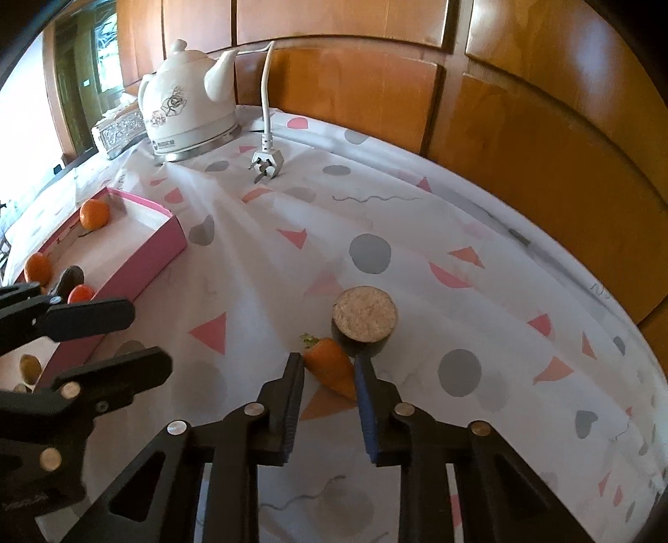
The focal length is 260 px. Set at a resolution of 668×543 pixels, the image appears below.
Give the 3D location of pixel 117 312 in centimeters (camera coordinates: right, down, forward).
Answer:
(-11.0, 1.1, 10.1)

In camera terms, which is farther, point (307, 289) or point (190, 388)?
point (307, 289)

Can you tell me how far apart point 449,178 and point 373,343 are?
0.703 ft

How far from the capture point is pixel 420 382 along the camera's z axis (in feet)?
0.458

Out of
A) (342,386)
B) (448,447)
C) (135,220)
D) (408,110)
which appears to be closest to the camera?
(448,447)

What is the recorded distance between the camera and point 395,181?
0.251 meters

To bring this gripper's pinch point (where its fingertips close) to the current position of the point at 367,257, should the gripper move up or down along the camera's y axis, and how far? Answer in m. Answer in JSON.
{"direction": "up", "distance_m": 0.060}

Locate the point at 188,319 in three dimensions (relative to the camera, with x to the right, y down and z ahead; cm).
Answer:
(-9.1, 1.8, 14.9)

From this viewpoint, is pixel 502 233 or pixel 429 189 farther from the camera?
pixel 429 189

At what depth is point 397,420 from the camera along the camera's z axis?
71 millimetres

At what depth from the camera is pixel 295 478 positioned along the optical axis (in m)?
0.104

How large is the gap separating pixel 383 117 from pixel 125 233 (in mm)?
319

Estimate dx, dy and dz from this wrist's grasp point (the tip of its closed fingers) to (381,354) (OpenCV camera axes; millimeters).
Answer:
(31, 2, 20)

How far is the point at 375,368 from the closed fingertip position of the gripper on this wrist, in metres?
0.032

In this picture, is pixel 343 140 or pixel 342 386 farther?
pixel 343 140

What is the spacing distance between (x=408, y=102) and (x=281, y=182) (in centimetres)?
17.7

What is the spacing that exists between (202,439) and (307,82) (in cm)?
40.6

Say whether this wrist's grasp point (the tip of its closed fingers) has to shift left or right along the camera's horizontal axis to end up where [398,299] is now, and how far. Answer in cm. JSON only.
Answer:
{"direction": "right", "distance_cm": 4.7}

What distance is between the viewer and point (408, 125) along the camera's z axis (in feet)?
0.814

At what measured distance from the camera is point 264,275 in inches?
6.73

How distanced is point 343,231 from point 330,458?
0.502ft

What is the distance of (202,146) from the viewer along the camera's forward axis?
30.2 cm

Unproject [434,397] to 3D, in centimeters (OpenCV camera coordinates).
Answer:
(6.3, 6.3, 13.4)

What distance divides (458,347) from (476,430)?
0.321ft

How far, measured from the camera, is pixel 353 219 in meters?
0.212

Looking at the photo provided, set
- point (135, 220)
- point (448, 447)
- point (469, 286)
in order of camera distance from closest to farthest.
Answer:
point (448, 447) < point (469, 286) < point (135, 220)

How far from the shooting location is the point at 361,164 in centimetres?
27.1
